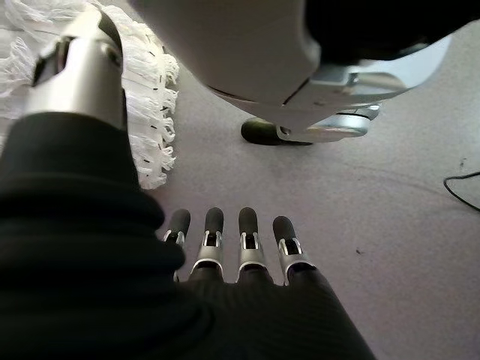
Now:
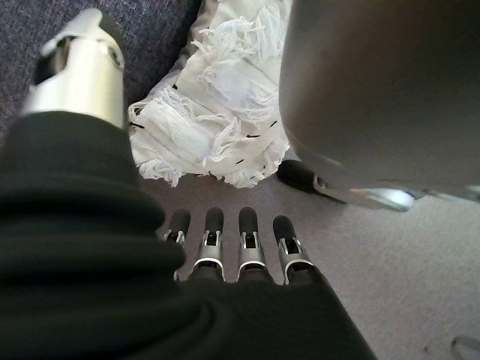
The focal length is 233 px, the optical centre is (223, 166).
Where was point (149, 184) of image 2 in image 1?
hidden
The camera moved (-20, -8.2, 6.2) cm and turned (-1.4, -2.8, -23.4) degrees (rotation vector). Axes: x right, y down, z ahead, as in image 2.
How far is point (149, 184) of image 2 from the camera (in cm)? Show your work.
Match in image 1: hidden, so can't triangulate
Estimated depth: about 69.7 cm
